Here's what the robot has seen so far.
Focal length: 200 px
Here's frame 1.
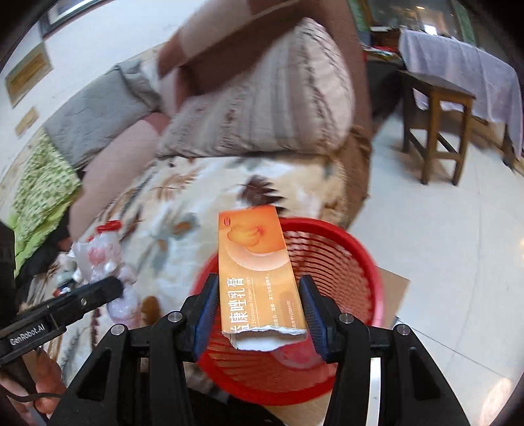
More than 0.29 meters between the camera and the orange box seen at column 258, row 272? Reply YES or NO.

NO

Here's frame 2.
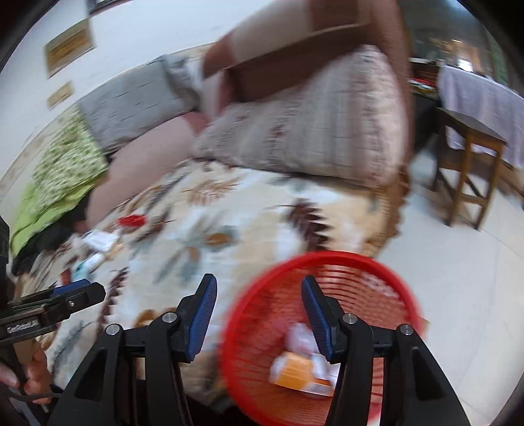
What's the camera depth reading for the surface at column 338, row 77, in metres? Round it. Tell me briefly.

Around 0.31 meters.

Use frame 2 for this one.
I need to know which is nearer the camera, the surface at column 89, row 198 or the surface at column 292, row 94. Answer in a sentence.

The surface at column 292, row 94 is in front.

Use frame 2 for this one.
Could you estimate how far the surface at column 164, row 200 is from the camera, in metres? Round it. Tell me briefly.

Estimated at 0.54 meters.

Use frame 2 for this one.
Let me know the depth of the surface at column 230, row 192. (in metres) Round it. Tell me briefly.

0.45 meters or so.

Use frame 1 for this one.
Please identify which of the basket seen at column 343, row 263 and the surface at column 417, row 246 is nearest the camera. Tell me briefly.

Closer: the basket seen at column 343, row 263

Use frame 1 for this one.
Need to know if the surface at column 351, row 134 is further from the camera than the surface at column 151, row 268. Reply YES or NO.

YES

